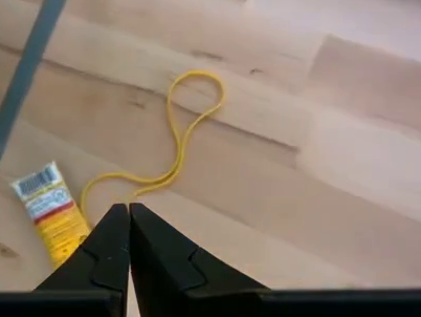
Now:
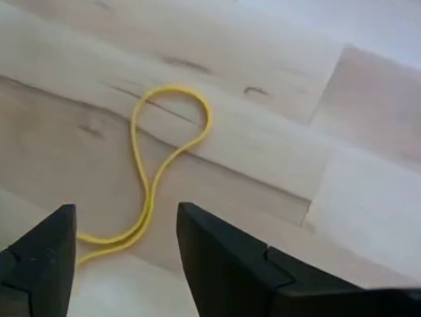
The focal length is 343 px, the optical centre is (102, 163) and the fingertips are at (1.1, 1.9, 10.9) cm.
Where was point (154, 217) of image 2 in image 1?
[184, 164]
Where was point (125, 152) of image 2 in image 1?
[163, 119]
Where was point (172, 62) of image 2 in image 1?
[196, 53]
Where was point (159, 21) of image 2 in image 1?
[186, 24]
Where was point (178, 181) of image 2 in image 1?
[201, 137]
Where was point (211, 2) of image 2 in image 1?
[225, 8]
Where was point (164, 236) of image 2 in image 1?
[193, 177]
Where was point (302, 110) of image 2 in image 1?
[293, 84]
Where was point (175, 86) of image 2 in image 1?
[198, 71]
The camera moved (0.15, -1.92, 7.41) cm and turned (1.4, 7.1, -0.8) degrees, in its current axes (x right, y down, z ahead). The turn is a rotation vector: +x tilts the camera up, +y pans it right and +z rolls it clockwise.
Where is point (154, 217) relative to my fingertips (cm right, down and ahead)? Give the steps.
In image 1: (184, 164)
Lens distortion: small
With the camera's turn undone = (184, 164) rotated by (-1.4, -7.1, 0.8) degrees = (140, 173)
Disparity in y = 173 - 217 = -44 px
Pixels from centre = 173 - 163 = 10 px
Depth = (focal length · move down - pixels from centre · move ahead) / disparity = (343 · (-1.92) - 10 · 7.41) / (-44) = (-658.56 - 74.1) / (-44) = -732.66 / (-44) = 16.7 cm
Right of the camera = (x - centre x) · depth / focal length = (154 - 102) · 16.7 / 343 = 2.5 cm
Down from the camera = (y - centre y) · depth / focal length = (217 - 163) · 16.7 / 343 = 2.6 cm
From the fingertips = (right, down, depth) - fingertips = (2.5, 2.6, 16.7) - (1.1, 1.9, 10.9) = (1.4, 0.7, 5.8) cm
Between the fingers? no
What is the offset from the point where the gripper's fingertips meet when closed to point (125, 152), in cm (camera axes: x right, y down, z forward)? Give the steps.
In image 1: (163, 119)
Lens distortion: small
With the camera's turn undone = (163, 119) rotated by (-1.4, -7.1, 0.8) degrees = (120, 129)
Disparity in y = 129 - 152 = -23 px
Pixels from centre = 129 - 163 = -34 px
Depth = (focal length · move down - pixels from centre · move ahead) / disparity = (343 · (-1.92) - (-34) · 7.41) / (-23) = (-658.56 - (-251.94)) / (-23) = -406.62 / (-23) = 17.7 cm
Right of the camera = (x - centre x) · depth / focal length = (125 - 102) · 17.7 / 343 = 1.2 cm
Down from the camera = (y - centre y) · depth / focal length = (152 - 163) · 17.7 / 343 = -0.6 cm
From the fingertips = (right, down, depth) - fingertips = (1.2, -0.6, 17.7) - (1.1, 1.9, 10.9) = (0.1, -2.5, 6.8) cm
Between the fingers? no
